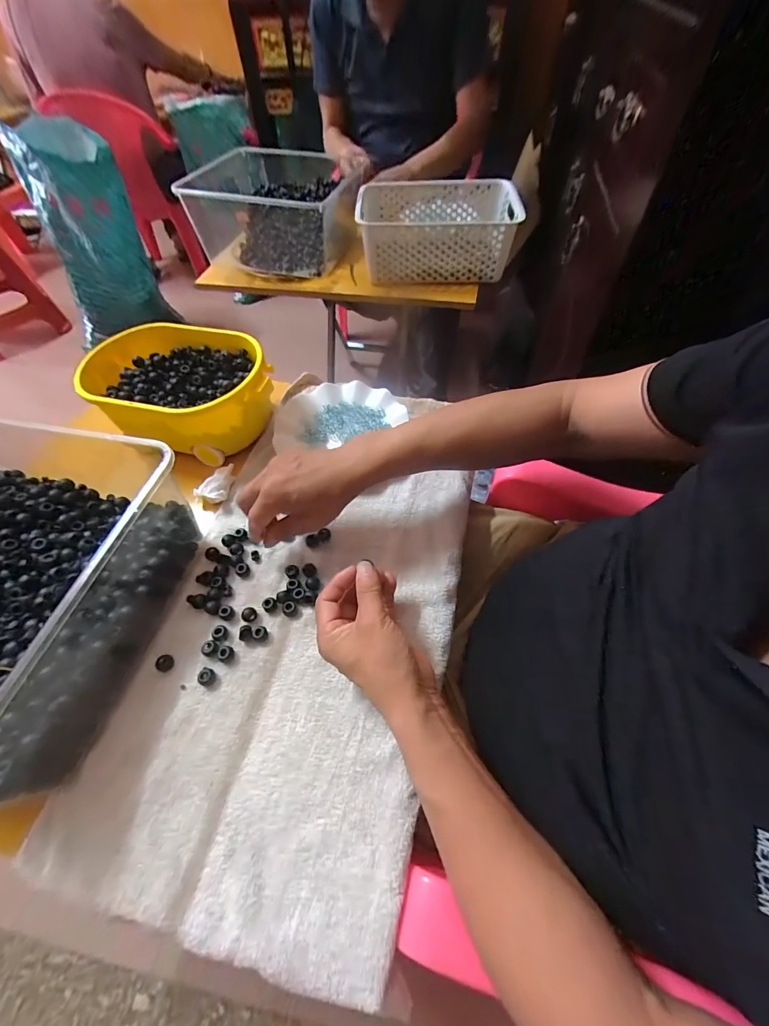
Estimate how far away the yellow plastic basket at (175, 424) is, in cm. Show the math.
Opposite edges: (75, 391), (272, 391)
Actual span ≈ 27.1 cm
Apparent span = 272 − 75 = 197 px
Focal length ≈ 390 px
Distance = focal length × actual span / apparent span = 390 × 27.1 / 197 = 53.6 cm
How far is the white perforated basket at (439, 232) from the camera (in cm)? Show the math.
Opposite edges: (355, 222), (525, 218)
Actual span ≈ 35.0 cm
Apparent span = √((525 − 355)² + (222 − 218)²) = 170 px
Distance = focal length × actual span / apparent span = 390 × 35.0 / 170 = 80.3 cm
